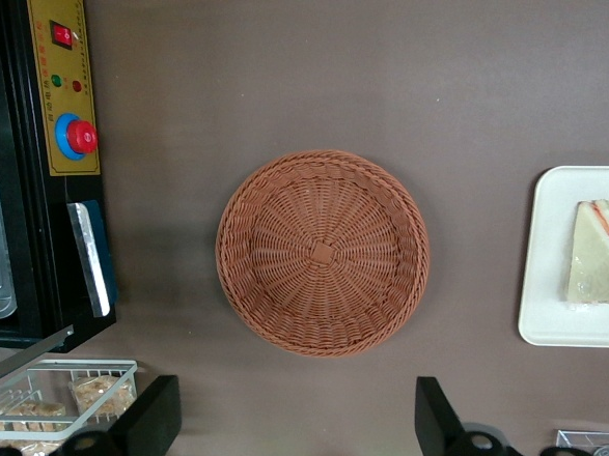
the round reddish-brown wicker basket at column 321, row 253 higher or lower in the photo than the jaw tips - Higher.
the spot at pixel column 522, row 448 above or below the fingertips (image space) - Below.
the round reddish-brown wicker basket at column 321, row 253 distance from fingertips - 0.433 m.
